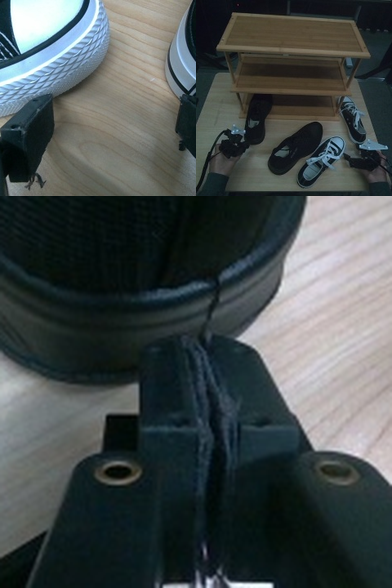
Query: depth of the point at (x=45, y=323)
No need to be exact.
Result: 110 mm
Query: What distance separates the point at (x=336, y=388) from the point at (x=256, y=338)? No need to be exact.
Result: 24 mm
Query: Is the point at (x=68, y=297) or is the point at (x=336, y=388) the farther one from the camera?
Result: the point at (x=336, y=388)
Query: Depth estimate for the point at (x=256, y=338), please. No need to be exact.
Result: 149 mm
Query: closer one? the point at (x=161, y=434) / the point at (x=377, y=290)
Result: the point at (x=161, y=434)
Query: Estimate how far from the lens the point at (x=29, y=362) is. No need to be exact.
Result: 130 mm
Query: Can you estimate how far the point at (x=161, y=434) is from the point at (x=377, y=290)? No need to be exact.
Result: 104 mm
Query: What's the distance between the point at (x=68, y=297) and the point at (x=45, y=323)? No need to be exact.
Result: 10 mm
